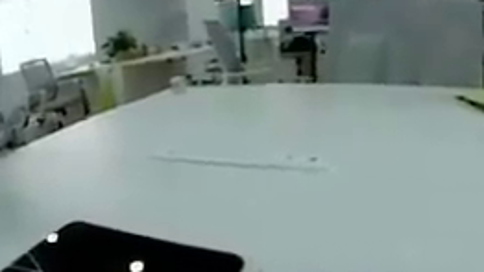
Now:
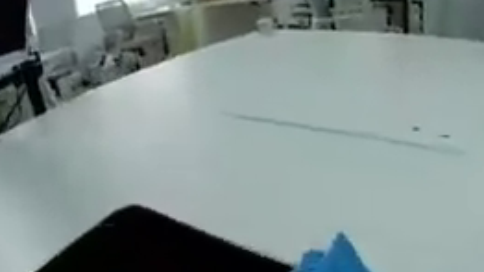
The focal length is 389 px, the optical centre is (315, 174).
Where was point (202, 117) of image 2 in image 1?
[111, 180]
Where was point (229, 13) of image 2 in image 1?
[146, 72]
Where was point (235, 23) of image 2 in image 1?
[151, 81]
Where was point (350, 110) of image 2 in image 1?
[252, 165]
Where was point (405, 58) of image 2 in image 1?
[309, 109]
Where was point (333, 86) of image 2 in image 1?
[237, 142]
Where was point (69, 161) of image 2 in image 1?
out of view
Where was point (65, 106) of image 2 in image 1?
out of view
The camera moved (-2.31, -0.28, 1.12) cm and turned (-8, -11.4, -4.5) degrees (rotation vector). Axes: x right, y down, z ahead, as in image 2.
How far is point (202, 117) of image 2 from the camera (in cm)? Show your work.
In image 1: (111, 180)
Lens distortion: too large to triangulate
Estimated depth: about 53.3 cm
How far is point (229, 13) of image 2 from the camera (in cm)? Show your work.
In image 1: (146, 72)
Lens distortion: too large to triangulate
Estimated depth: about 371.9 cm
